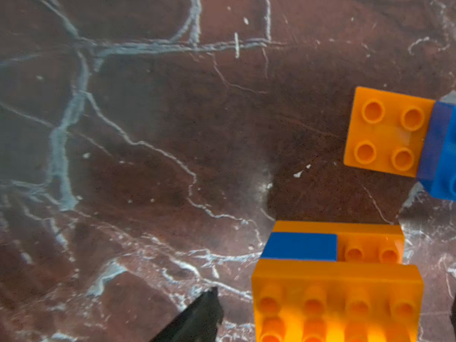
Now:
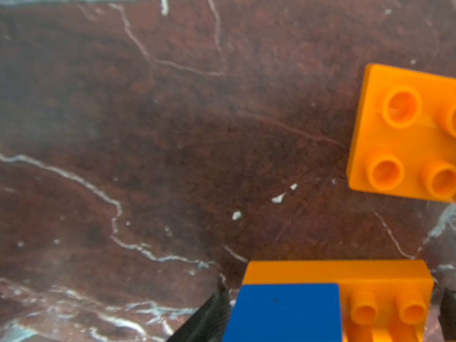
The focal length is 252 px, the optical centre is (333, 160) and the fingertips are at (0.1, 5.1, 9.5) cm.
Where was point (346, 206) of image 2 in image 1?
[343, 181]
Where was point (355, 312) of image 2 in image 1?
[347, 253]
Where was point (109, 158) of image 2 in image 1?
[194, 144]
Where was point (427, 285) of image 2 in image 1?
[400, 239]
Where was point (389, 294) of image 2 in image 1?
[372, 244]
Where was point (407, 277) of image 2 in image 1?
[385, 233]
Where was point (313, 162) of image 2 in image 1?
[321, 149]
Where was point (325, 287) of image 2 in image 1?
[328, 235]
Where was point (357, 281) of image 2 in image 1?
[350, 233]
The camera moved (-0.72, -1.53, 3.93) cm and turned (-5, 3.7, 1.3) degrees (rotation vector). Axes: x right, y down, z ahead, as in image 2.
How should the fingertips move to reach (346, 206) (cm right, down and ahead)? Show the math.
Match in image 1: (343, 181)
Lens distortion: small
Corrected for the turn = (343, 181) rotated by (5, -3.7, -1.3) degrees = (327, 159)
Disparity in y = 159 - 206 = -47 px
Pixels from centre = 159 - 160 = -1 px
Depth = (focal length * move down - pixels from centre * move ahead) / disparity = (252 * (-1.53) - (-1) * 3.93) / (-47) = (-385.56 - (-3.93)) / (-47) = -381.63 / (-47) = 8.1 cm
Right of the camera = (x - centre x) * depth / focal length = (346 - 333) * 8.1 / 252 = 0.4 cm
Down from the camera = (y - centre y) * depth / focal length = (206 - 160) * 8.1 / 252 = 1.5 cm
From the fingertips = (right, down, depth) - fingertips = (0.4, 1.5, 8.1) - (0.1, 5.1, 9.5) = (0.3, -3.6, -1.4) cm
Between the fingers? no
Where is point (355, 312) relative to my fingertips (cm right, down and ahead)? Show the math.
Match in image 1: (347, 253)
Lens distortion: small
Corrected for the turn = (347, 253) rotated by (5, -3.7, -1.3) degrees = (332, 228)
Disparity in y = 228 - 312 = -84 px
Pixels from centre = 228 - 160 = 68 px
Depth = (focal length * move down - pixels from centre * move ahead) / disparity = (252 * (-1.53) - 68 * 3.93) / (-84) = (-385.56 - 267.24) / (-84) = -652.8 / (-84) = 7.8 cm
Right of the camera ~ 0.7 cm
Down from the camera ~ 4.4 cm
From the fingertips = (right, down, depth) - fingertips = (0.7, 4.4, 7.8) - (0.1, 5.1, 9.5) = (0.6, -0.7, -1.7) cm
Between the fingers? maybe
